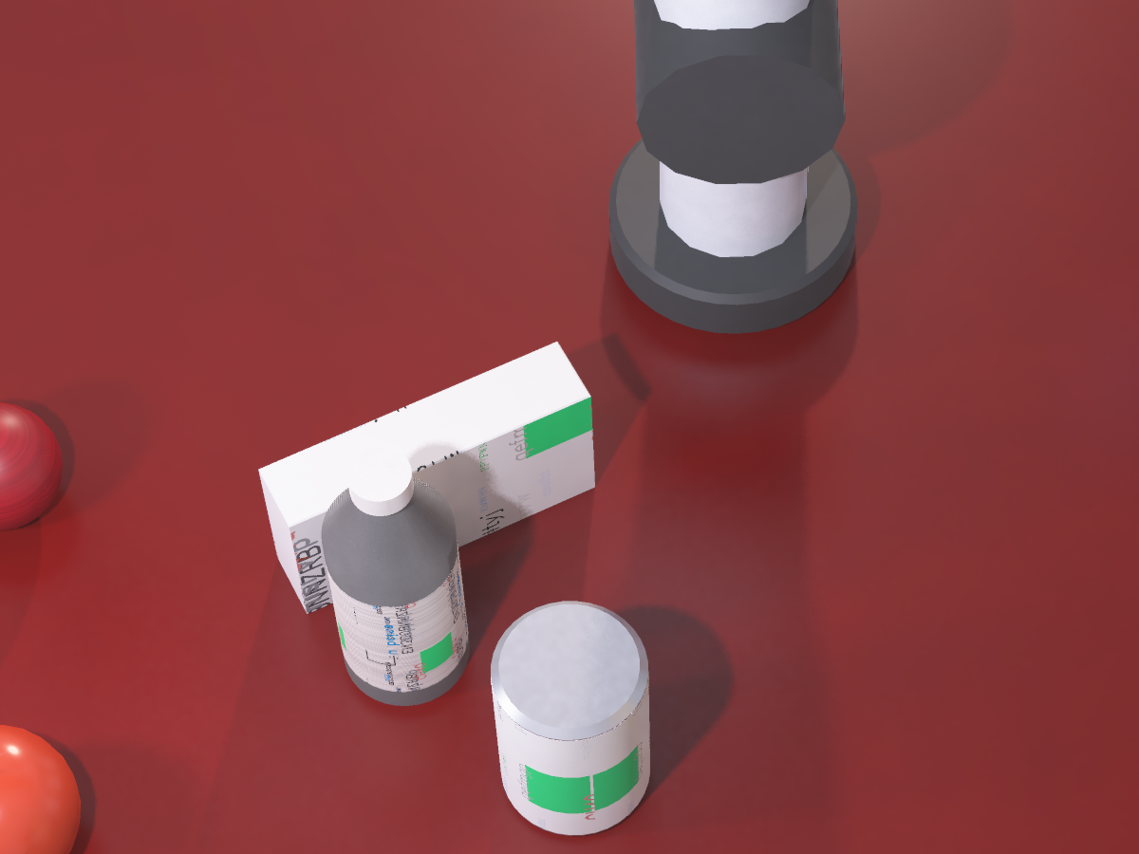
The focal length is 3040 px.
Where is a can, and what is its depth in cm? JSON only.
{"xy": [572, 716], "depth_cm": 140.4}
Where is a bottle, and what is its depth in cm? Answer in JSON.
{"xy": [396, 582], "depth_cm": 143.4}
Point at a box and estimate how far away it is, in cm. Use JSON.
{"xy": [456, 447], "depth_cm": 151.3}
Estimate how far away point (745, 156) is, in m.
1.54
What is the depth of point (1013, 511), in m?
1.58
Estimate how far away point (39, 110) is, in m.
1.75
